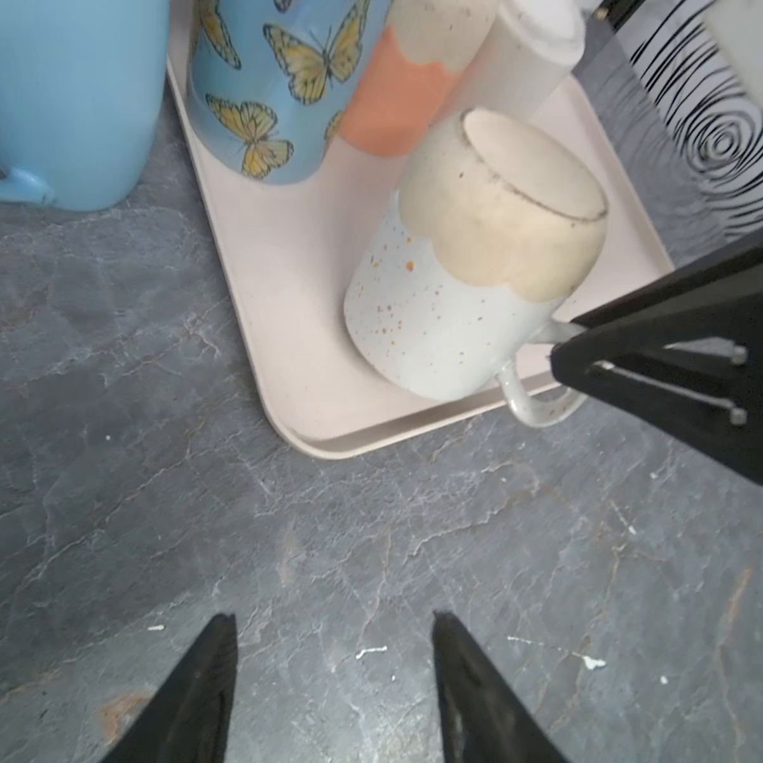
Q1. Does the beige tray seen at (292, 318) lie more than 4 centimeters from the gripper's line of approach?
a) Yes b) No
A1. b) No

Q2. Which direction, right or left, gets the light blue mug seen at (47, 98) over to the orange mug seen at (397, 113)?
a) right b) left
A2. a) right

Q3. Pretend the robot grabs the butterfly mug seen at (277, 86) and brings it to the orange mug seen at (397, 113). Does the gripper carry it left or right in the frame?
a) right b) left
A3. a) right

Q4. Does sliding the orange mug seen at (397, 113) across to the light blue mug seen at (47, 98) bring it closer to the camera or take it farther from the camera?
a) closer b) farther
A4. a) closer

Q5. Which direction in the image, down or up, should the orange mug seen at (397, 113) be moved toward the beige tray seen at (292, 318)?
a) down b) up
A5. a) down

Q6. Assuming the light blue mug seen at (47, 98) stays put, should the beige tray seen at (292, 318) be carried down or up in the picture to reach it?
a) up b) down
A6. a) up

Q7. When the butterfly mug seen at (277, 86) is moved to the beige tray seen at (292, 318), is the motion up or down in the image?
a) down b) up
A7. a) down

